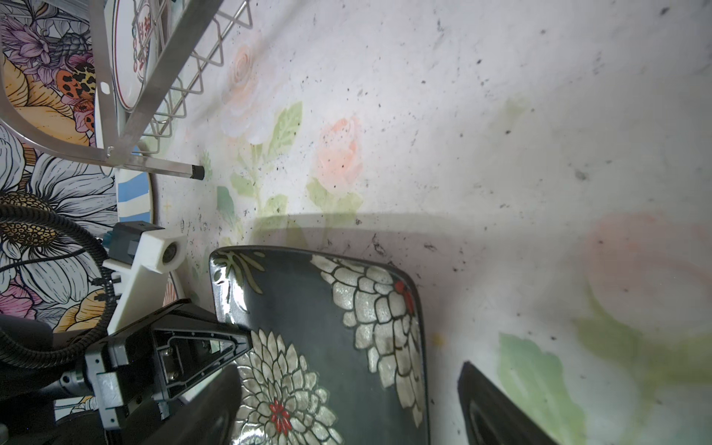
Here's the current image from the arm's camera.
For alignment with the black flowered plate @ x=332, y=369, the direction of travel is left.
Looking down the gripper's axis, the fingertips are behind the black flowered plate by 47 millimeters.
